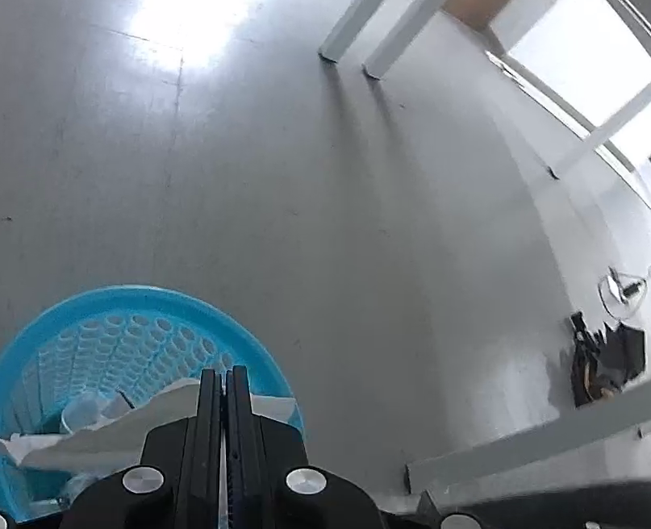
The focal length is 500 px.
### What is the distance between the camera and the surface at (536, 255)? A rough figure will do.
approximately 146 centimeters

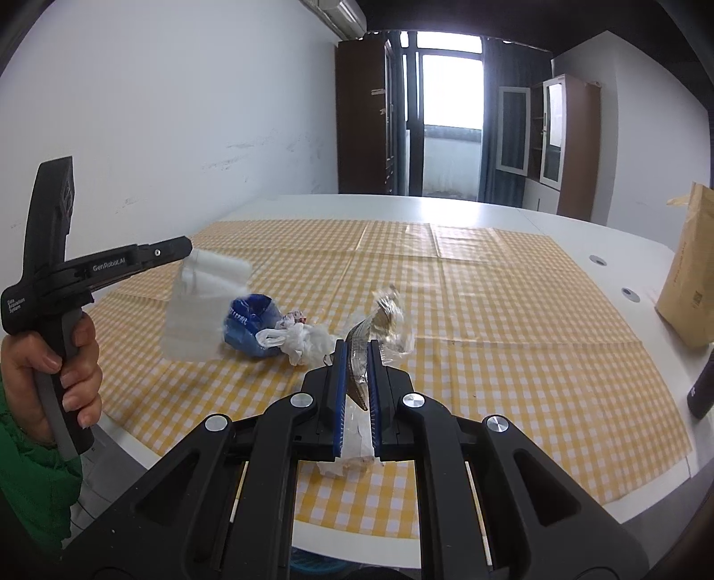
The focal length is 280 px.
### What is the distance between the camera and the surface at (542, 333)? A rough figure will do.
approximately 36 centimeters

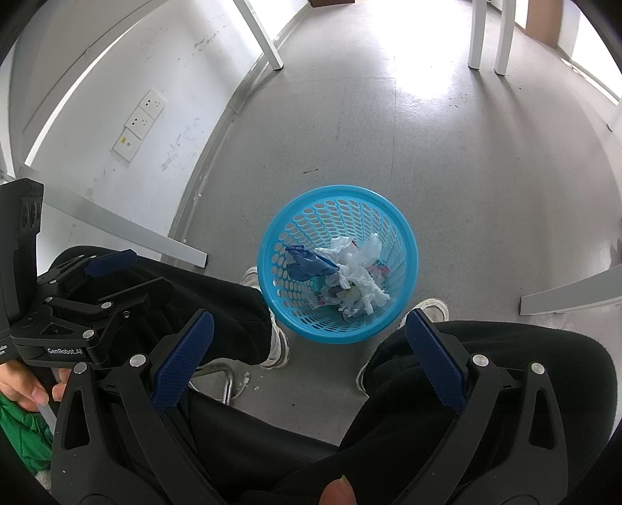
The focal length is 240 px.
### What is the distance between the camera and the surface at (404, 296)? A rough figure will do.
approximately 33 centimeters

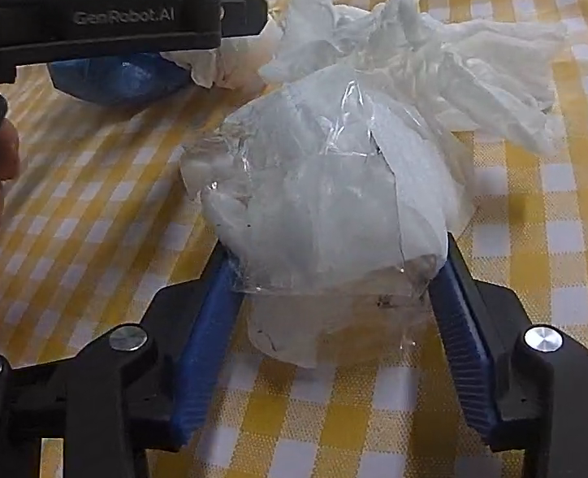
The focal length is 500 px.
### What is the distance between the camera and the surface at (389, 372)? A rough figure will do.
approximately 12 centimeters

